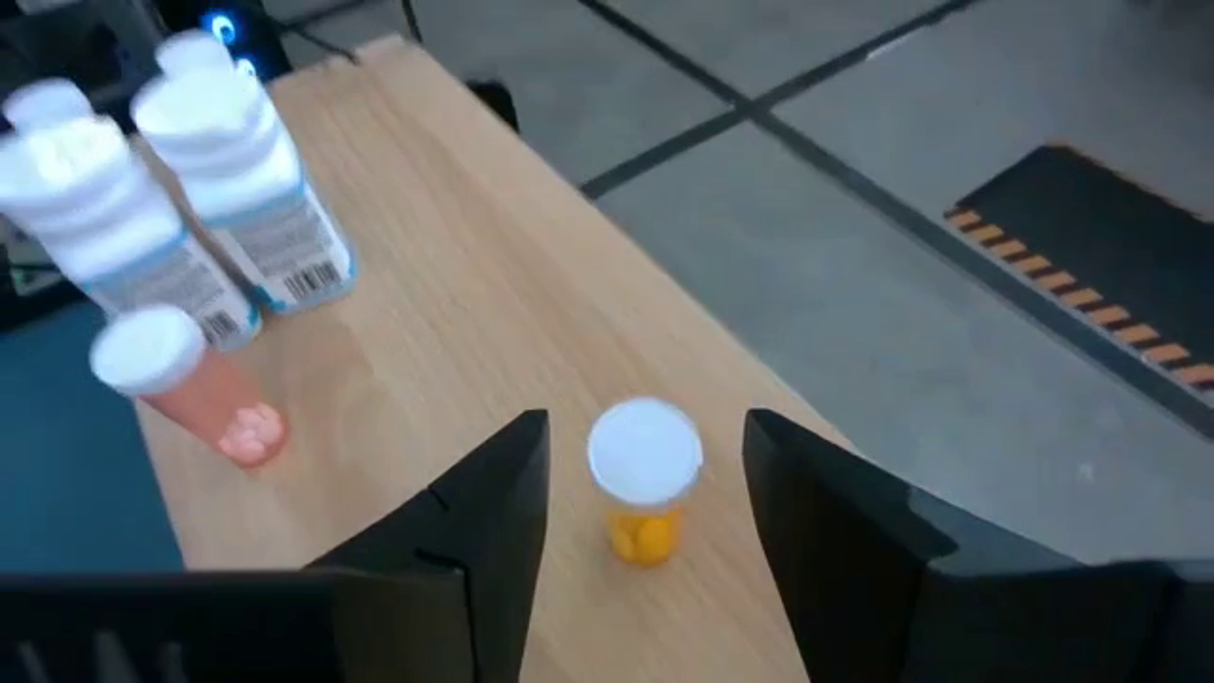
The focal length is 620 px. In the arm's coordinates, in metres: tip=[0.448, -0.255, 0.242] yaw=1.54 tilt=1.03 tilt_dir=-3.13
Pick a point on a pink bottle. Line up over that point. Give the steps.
Pink bottle: at (154, 361)
Where the gripper would land: (661, 593)
Gap right in the picture ≈ -0.133 m
Gap up in the picture ≈ 0.044 m
Picture right, in the arm's axes = (cos(yaw), sin(yaw)) = (cos(1.54), sin(1.54)) = (0.031, 1.000)
Picture up, in the arm's axes = (-sin(yaw), cos(yaw)) = (-1.000, 0.031)
Move = gap right × picture right + gap up × picture up = -0.133 × (0.031, 1.000) + 0.044 × (-1.000, 0.031) = (-0.048, -0.132) m
New position = tip + move = (0.448, -0.255) + (-0.048, -0.132) = (0.400, -0.387) m
Length of the move = √((-0.048)² + (-0.132)²) = 0.140 m
Lined up to begin with (within 0.02 m)? 0.140 ≥ 0.02, so no
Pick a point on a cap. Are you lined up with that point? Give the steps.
Cap: at (192, 50)
Where the gripper would land: (661, 593)
Gap right in the picture ≈ -0.184 m
Gap up in the picture ≈ 0.200 m
Picture right, in the arm's axes = (cos(yaw), sin(yaw)) = (cos(1.54), sin(1.54)) = (0.031, 1.000)
Picture up, in the arm's axes = (-sin(yaw), cos(yaw)) = (-1.000, 0.031)
Move = gap right × picture right + gap up × picture up = -0.184 × (0.031, 1.000) + 0.200 × (-1.000, 0.031) = (-0.206, -0.178) m
New position = tip + move = (0.448, -0.255) + (-0.206, -0.178) = (0.242, -0.433) m
Length of the move = √((-0.206)² + (-0.178)²) = 0.272 m
Lined up (within 0.02 m)? 0.272 ≥ 0.02, so no
